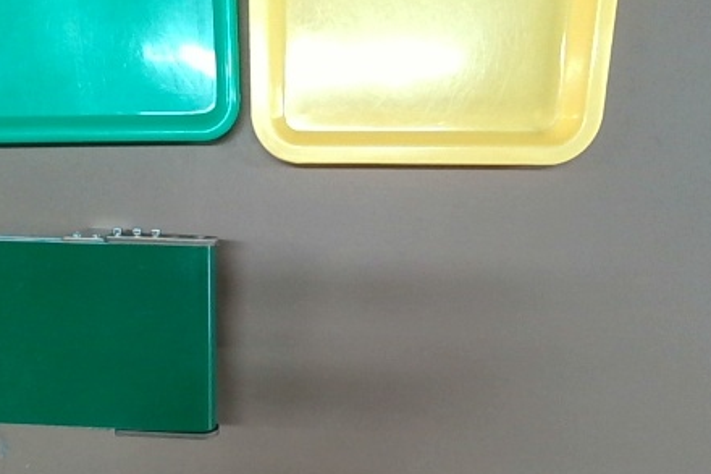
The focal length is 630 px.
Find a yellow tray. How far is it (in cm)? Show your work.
Position in the image: (427, 50)
Opposite edges: (251, 51), (610, 51)
Size in the image = 610 − 251 = 359 px
Actual size ≈ 26.6 cm
Depth = focal length × actual size ÷ size in the image = 630 × 26.6 ÷ 359 = 46.7 cm
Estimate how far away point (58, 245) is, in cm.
46.3
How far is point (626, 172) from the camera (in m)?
0.502
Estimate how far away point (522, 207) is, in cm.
51.3
